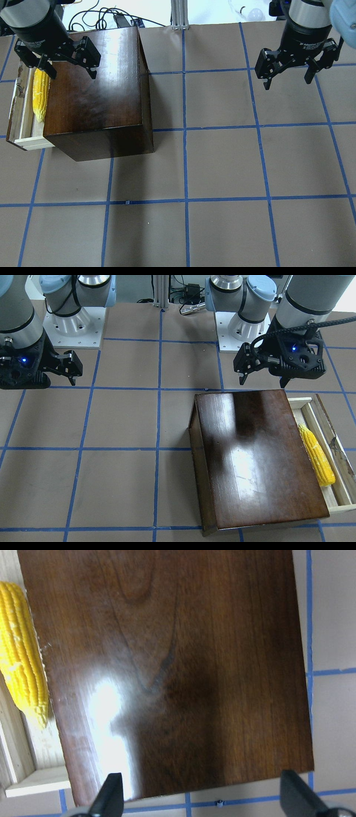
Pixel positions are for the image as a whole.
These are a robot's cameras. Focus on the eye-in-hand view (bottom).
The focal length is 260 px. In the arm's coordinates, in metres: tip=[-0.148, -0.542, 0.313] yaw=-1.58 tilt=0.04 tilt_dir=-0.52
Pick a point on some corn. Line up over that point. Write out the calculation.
Corn: pixel (23, 650)
Where the gripper would land: (190, 732)
Gap right in the image ≈ -0.192 m
Gap up in the image ≈ 0.089 m
Image right, in the arm's axes = (cos(yaw), sin(yaw)) = (cos(-1.58), sin(-1.58)) = (-0.009, -1.000)
Image up, in the arm's axes = (-sin(yaw), cos(yaw)) = (1.000, -0.009)
Move = gap right × image right + gap up × image up = -0.192 × (-0.009, -1.000) + 0.089 × (1.000, -0.009) = (0.091, 0.191) m
New position = tip + move = (-0.148, -0.542) + (0.091, 0.191) = (-0.057, -0.351) m
Length of the move = √(0.091² + 0.191²) = 0.212 m
Lined up before moving (within 0.02 m)? 0.212 ≥ 0.02, so no
